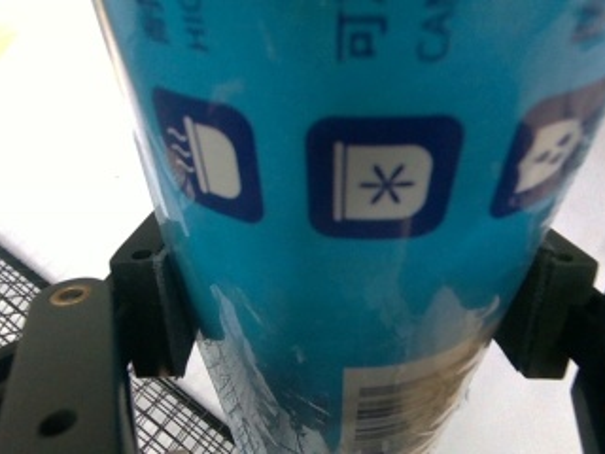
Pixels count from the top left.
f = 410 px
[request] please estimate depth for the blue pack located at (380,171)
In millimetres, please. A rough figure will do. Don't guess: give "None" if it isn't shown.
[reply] 47 millimetres
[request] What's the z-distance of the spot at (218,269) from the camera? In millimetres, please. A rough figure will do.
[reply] 64 millimetres
